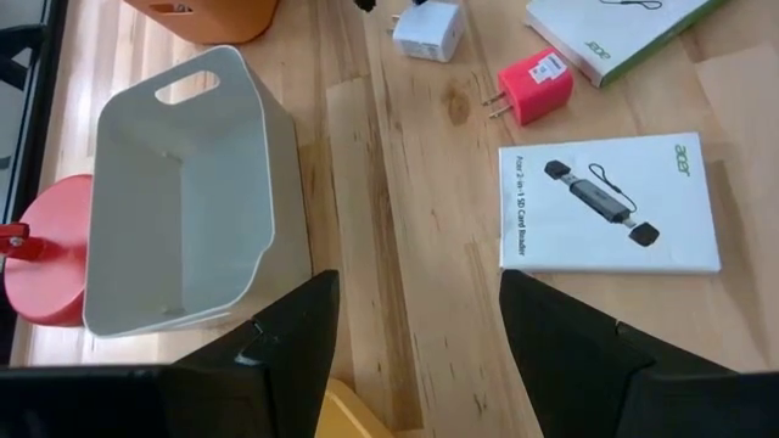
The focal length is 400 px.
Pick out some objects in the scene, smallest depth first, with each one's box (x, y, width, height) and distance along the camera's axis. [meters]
red charger plug: [482, 47, 91, 78], 0.257 m
white charger plug: [392, 1, 72, 61], 0.310 m

